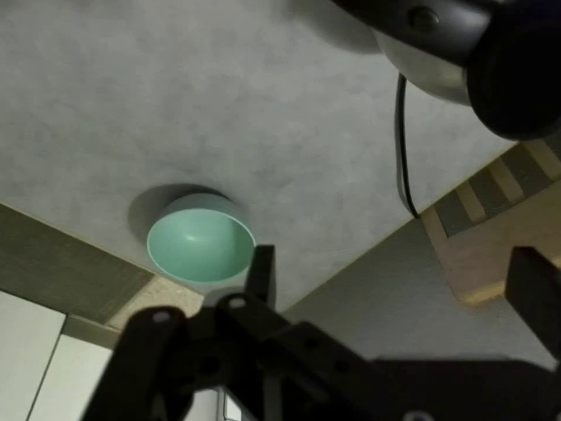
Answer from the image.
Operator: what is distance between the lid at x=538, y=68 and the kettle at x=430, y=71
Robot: 3.6 inches.
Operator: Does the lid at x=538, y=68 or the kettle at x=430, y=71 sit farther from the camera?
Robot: The kettle.
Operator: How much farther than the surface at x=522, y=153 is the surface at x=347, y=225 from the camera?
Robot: 3.7 inches.
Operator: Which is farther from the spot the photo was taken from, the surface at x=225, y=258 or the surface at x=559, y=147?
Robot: The surface at x=225, y=258.
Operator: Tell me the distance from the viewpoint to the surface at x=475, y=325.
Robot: 23.5 inches.
